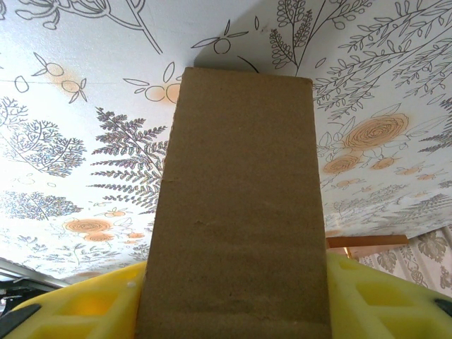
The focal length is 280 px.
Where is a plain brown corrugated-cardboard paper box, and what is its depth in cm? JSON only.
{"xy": [237, 261], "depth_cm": 7.8}
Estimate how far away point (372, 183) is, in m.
0.260
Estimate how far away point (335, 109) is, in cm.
14.8
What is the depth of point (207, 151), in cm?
9.0
